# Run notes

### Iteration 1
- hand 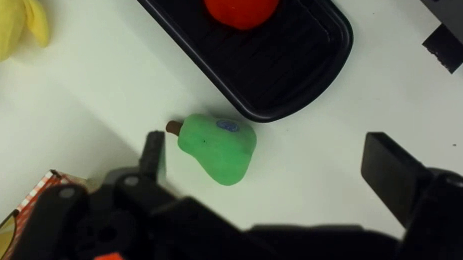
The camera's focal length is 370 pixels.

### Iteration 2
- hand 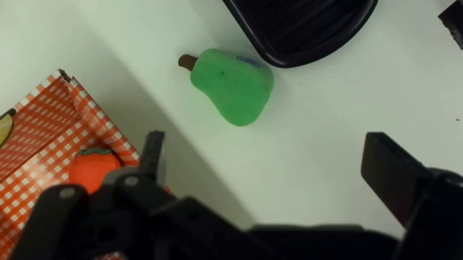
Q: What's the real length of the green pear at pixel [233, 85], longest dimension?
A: about 0.081 metres
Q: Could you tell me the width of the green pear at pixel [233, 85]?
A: about 0.055 metres
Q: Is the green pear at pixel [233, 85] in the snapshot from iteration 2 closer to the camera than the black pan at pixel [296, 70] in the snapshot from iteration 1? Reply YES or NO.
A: YES
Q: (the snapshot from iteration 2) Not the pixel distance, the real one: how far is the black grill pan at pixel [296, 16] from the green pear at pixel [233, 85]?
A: about 0.124 metres
